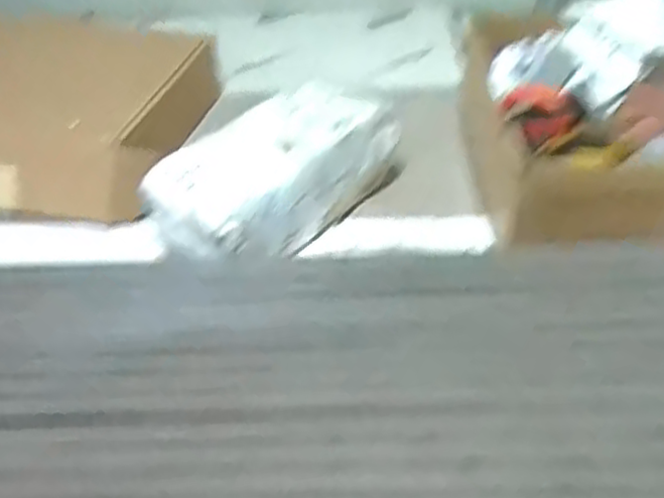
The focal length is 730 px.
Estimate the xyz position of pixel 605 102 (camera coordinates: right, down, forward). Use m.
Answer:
(0.276, -0.148, 0.743)

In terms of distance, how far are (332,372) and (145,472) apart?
146 millimetres

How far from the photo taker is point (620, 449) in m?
0.468

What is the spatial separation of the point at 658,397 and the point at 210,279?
0.363m

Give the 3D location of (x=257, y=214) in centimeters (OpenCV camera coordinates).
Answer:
(-6.5, -3.0, 63.7)

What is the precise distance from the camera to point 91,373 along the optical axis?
0.536 m

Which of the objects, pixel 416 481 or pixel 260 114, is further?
pixel 260 114

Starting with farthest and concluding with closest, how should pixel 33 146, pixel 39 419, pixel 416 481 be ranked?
pixel 33 146
pixel 39 419
pixel 416 481

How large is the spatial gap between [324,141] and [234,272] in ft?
0.493

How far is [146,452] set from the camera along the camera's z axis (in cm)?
48.8

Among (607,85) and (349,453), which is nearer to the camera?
(349,453)

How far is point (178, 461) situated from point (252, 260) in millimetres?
216

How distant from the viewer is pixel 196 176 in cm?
64.7

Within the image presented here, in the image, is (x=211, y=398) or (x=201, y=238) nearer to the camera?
(x=211, y=398)

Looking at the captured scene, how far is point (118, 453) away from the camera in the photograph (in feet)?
1.606

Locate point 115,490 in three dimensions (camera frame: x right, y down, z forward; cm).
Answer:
(-14.0, 15.5, 46.6)

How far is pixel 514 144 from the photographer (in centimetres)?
63.2

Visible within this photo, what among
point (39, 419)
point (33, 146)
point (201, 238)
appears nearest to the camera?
point (39, 419)

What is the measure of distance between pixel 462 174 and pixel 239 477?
1.665 feet

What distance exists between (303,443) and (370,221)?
33.3cm

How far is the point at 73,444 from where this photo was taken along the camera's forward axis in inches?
19.71

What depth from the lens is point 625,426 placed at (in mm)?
476

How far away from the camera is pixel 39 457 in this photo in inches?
19.40
